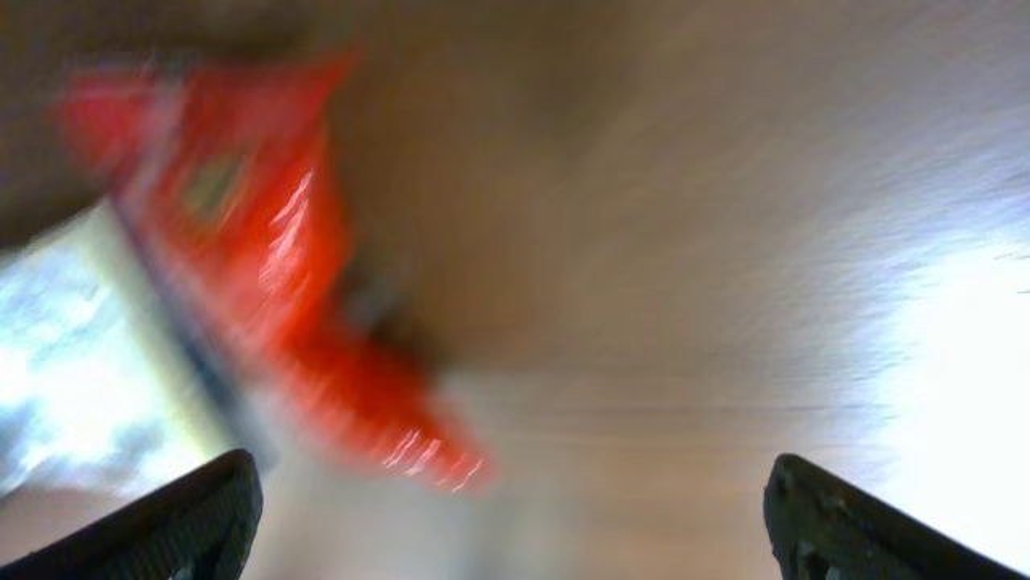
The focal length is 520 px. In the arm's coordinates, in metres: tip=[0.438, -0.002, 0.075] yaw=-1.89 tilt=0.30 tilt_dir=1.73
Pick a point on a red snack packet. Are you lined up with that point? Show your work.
Red snack packet: pixel (201, 137)
Going straight down, the gripper lands at: (583, 262)
Error right in the image ≈ -0.108 m
Error up in the image ≈ 0.037 m
Image right, in the arm's axes = (cos(yaw), sin(yaw)) = (cos(-1.89), sin(-1.89)) = (-0.314, -0.949)
Image up, in the arm's axes = (-sin(yaw), cos(yaw)) = (0.949, -0.314)
Move = error right × image right + error up × image up = -0.108 × (-0.314, -0.949) + 0.037 × (0.949, -0.314) = (0.069, 0.091) m
New position = tip + move = (0.438, -0.002) + (0.069, 0.091) = (0.507, 0.089) m
Length of the move = √(0.069² + 0.091²) = 0.114 m
Lined up (within 0.02 m)? 0.114 ≥ 0.02, so no
